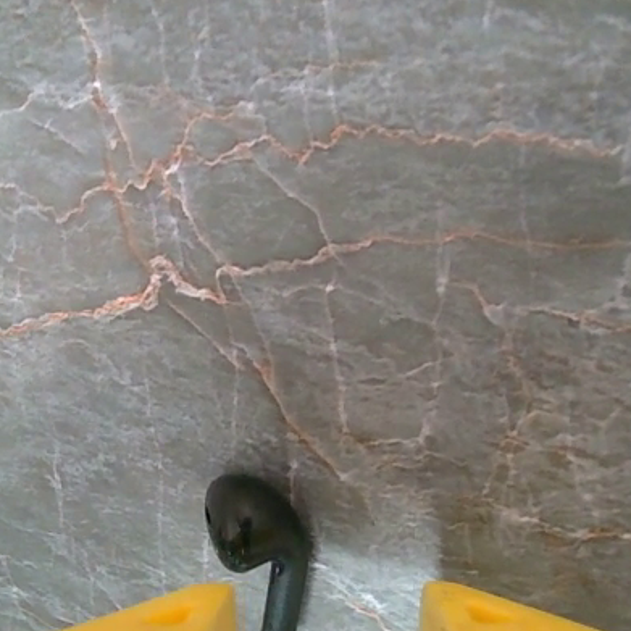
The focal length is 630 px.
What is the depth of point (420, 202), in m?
0.085
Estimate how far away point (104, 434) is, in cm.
11.7
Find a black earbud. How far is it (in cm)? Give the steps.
Location: (257, 530)
Endpoints: (225, 475), (300, 611)
Span in pixels = √((300 − 225)² + (611 − 475)²) = 155 px
Real span ≈ 2.7 cm
Distance from the camera = focal length × real span ÷ span in pixels = 630 × 2.7 ÷ 155 = 11.0 cm
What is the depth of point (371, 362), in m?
0.094
